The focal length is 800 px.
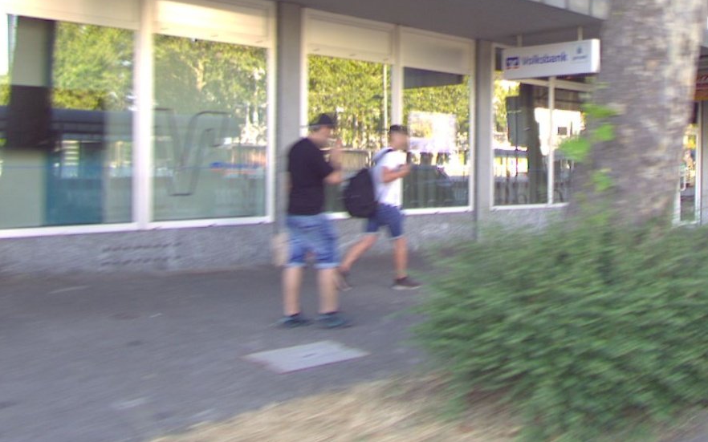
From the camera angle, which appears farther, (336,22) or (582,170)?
(336,22)

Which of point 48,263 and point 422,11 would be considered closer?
point 48,263

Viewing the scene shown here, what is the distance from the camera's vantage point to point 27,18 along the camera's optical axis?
817 centimetres

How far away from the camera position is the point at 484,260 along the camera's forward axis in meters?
4.29

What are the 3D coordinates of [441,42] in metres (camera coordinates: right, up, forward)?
(1.30, 2.53, 11.58)

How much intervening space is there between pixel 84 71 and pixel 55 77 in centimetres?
30

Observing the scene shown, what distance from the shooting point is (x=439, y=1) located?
9.70 meters

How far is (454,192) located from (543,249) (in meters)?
8.23

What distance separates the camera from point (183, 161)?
9305 millimetres

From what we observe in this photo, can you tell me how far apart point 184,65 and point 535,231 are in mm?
6035

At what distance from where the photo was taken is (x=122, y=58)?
8.78m

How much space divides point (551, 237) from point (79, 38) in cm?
607

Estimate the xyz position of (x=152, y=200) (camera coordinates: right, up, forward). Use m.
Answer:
(-2.20, 0.23, 9.11)

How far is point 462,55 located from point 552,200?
303 inches

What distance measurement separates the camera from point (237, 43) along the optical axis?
31.7 feet

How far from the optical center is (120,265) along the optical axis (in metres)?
8.57

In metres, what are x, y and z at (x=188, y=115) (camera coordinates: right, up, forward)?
(-1.88, 1.18, 9.35)

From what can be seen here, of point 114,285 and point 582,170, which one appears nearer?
point 582,170

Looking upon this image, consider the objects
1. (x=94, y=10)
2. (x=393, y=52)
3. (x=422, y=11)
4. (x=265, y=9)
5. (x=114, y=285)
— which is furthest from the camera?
(x=393, y=52)

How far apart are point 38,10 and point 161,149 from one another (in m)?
1.80

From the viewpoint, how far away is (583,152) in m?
4.69

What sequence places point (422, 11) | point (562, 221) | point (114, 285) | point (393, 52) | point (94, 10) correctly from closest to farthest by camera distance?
point (562, 221) → point (114, 285) → point (94, 10) → point (422, 11) → point (393, 52)

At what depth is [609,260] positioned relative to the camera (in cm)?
465
